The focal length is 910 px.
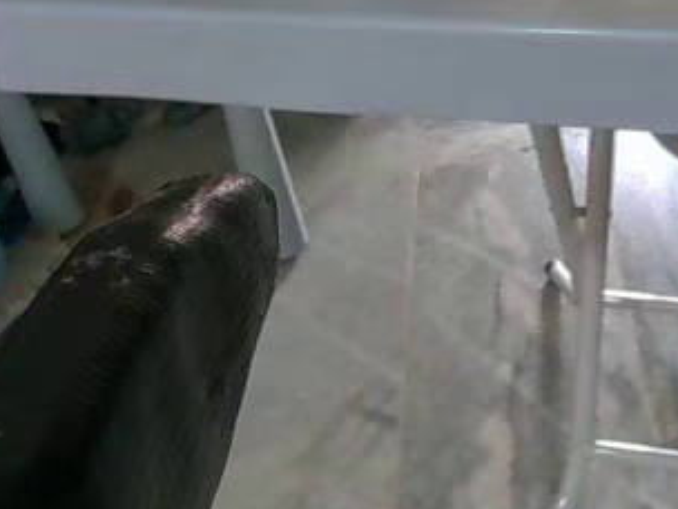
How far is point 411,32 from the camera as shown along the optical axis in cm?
34.4

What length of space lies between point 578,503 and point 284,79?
2.597 ft

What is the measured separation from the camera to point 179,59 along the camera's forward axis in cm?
39.7

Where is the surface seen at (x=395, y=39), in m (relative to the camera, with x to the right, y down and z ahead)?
(0.022, -0.083, 0.348)

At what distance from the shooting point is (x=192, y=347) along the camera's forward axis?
0.080 m

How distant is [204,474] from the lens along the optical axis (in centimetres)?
8.6

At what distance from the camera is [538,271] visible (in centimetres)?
132.6

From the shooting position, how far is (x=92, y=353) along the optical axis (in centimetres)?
6.8

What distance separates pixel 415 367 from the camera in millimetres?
1233

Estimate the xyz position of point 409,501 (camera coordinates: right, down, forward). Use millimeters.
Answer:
(85, 285, 1079)

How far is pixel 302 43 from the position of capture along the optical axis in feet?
1.204

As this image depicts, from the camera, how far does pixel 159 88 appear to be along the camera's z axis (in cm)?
41.0

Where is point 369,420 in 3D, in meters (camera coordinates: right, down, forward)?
(0.042, 0.210, 1.186)
